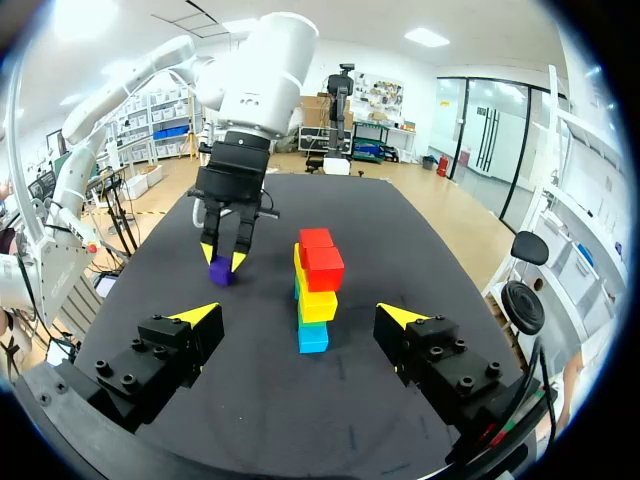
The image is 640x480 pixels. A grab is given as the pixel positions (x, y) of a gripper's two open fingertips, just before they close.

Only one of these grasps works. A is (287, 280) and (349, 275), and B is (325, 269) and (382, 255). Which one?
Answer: A

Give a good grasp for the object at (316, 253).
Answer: [[283, 275], [349, 267]]

